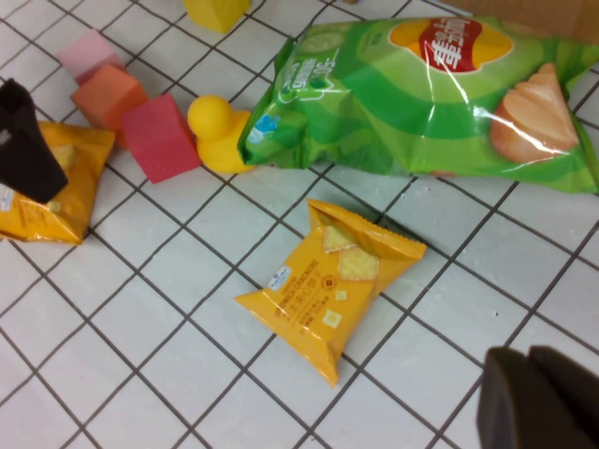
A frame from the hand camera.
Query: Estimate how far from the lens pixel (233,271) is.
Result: 12.9 inches
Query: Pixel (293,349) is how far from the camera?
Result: 11.8 inches
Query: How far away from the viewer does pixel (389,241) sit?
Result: 11.8 inches
